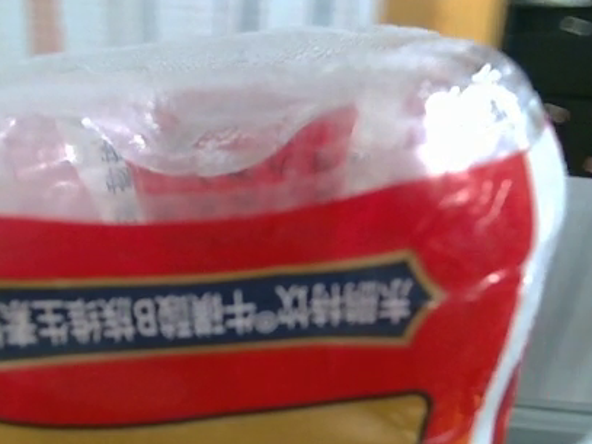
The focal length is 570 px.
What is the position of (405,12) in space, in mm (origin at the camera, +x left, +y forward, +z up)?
(-26, 143, 50)

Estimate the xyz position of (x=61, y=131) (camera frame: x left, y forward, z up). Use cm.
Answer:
(2.2, 5.1, 0.8)

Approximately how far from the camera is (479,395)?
56mm

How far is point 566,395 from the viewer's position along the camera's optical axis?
2.578 ft

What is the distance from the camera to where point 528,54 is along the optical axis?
193 millimetres

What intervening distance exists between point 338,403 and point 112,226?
0.026m

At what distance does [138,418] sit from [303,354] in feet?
0.054

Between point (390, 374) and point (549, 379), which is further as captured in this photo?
point (549, 379)

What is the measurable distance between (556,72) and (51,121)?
6.97 inches

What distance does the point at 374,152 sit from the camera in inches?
2.04

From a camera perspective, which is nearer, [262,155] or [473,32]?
[262,155]

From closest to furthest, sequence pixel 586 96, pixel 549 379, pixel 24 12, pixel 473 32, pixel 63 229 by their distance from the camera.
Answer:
pixel 63 229, pixel 473 32, pixel 586 96, pixel 24 12, pixel 549 379

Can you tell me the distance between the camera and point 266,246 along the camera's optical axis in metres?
0.050

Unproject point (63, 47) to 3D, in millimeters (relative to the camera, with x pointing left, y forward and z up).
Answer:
(256, 616, 192)

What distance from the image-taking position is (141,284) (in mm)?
49

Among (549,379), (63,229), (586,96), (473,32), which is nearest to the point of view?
(63,229)

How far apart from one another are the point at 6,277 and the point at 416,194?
37mm

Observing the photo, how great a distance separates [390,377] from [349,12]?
1.969ft

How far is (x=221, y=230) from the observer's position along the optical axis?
0.050 metres

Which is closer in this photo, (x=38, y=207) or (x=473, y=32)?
(x=38, y=207)

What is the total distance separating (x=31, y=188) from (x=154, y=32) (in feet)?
2.007

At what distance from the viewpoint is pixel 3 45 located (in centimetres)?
61.4

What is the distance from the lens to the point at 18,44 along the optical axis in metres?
0.614
